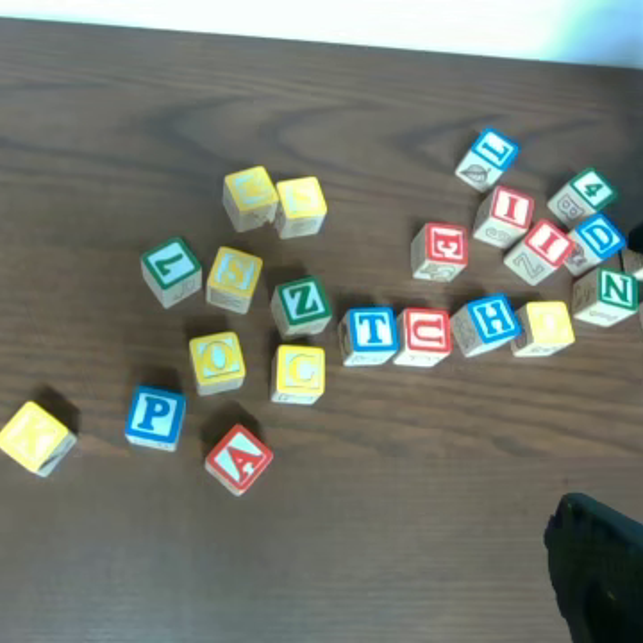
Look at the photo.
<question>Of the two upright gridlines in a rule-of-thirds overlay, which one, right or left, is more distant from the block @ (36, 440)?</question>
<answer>right</answer>
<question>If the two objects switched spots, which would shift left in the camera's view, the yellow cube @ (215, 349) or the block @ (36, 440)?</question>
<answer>the yellow cube</answer>
